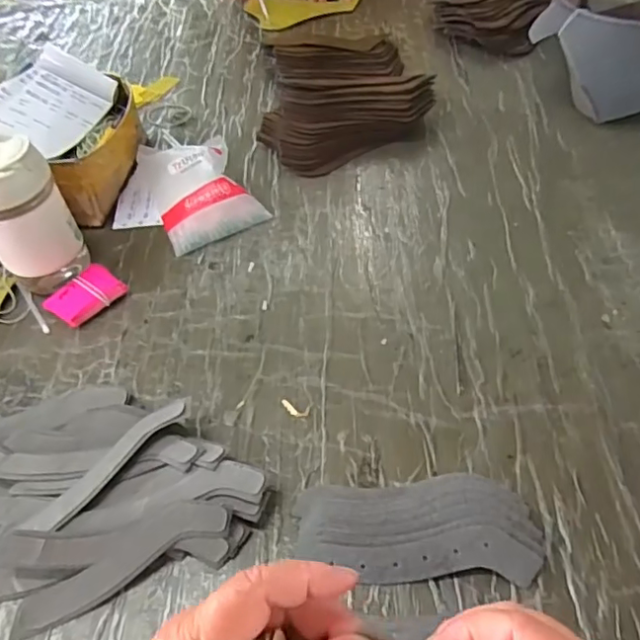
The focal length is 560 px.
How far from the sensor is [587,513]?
423 millimetres

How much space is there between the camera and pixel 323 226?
0.64m

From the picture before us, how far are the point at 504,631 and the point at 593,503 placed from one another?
251 mm

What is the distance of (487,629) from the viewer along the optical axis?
0.729 ft

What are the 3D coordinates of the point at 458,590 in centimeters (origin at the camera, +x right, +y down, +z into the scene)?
(9.8, 19.2, 39.4)

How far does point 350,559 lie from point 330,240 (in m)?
0.34

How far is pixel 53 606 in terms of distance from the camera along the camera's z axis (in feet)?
1.28

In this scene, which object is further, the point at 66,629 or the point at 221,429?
the point at 221,429

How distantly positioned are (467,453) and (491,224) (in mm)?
288

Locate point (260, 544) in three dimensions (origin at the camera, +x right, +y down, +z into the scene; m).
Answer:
(-0.045, 0.171, 0.423)

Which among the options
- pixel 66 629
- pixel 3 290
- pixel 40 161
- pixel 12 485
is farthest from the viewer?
pixel 3 290

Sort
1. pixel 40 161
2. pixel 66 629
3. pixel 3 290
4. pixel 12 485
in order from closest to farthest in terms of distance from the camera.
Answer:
pixel 66 629
pixel 12 485
pixel 40 161
pixel 3 290

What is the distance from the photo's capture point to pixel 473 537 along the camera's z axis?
0.40 metres

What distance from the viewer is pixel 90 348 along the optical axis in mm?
546

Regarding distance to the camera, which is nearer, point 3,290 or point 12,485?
point 12,485

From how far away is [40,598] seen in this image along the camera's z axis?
0.39 meters

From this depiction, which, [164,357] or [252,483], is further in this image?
[164,357]

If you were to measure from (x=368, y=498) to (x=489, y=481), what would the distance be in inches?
3.81

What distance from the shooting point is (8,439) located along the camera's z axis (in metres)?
0.47

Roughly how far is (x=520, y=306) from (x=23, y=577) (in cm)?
48.6

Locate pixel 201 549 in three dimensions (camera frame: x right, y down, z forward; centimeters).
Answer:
(-8.8, 17.2, 41.5)

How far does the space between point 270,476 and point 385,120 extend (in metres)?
0.47

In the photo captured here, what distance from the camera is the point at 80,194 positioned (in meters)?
0.61
